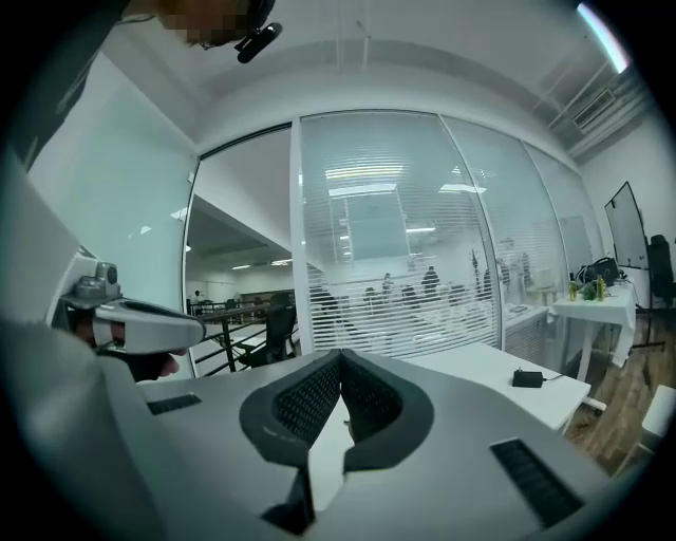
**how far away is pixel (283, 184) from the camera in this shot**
Estimated at 2520 millimeters.

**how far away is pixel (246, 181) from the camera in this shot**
Estimated at 2019 millimeters.

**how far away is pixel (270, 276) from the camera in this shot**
Estimated at 4719 millimeters.

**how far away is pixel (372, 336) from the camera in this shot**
Estimated at 731 millimeters.

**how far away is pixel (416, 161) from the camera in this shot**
Estimated at 800 millimeters.

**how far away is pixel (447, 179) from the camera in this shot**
Estimated at 774 millimeters.

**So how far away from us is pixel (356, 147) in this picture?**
That's 839 millimeters.

